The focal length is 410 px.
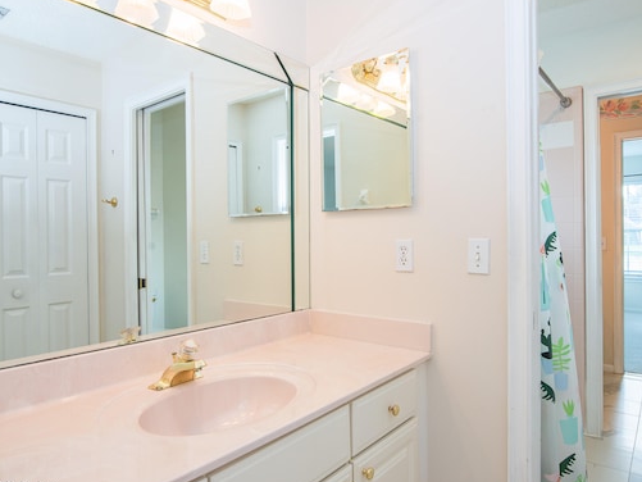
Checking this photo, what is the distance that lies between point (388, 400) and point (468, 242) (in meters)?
0.56

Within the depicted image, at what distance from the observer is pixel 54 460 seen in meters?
0.73

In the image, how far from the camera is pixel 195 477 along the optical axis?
711 millimetres

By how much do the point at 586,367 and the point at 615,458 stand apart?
496 mm

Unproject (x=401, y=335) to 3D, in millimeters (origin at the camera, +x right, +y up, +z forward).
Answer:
(290, -336, 1476)

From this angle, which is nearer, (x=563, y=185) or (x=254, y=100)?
(x=254, y=100)

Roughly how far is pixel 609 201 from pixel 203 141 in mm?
3750

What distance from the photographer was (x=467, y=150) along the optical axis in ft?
4.42

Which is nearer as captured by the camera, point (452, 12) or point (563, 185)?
point (452, 12)

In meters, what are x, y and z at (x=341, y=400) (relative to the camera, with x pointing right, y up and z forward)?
(0.05, -0.39, 1.02)

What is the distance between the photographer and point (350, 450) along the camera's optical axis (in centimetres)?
106

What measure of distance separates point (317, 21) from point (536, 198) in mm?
1174

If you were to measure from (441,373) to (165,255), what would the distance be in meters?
1.00

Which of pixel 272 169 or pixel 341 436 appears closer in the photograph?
pixel 341 436

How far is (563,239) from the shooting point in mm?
2601

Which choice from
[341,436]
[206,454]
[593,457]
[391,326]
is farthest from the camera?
[593,457]

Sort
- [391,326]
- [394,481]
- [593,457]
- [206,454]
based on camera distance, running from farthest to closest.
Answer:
[593,457] → [391,326] → [394,481] → [206,454]

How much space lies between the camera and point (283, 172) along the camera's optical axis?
177cm

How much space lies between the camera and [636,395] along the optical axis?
10.3 ft

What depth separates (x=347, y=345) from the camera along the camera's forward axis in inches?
60.4

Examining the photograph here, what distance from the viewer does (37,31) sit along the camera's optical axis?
104 centimetres

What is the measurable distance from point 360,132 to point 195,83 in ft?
2.08

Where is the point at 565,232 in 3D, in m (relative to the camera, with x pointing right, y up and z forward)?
(1.54, 0.05, 2.58)
